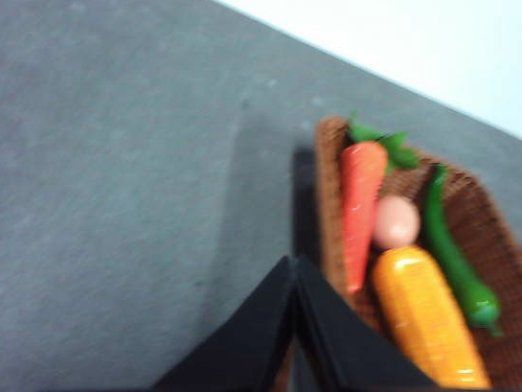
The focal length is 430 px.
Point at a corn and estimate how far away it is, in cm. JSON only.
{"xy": [426, 316], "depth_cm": 28.7}
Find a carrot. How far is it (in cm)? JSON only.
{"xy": [361, 201], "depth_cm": 36.0}
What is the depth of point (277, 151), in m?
0.46
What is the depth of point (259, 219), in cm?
36.8
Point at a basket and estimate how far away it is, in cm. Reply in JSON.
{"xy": [512, 307], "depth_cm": 35.1}
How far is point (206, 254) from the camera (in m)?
0.32
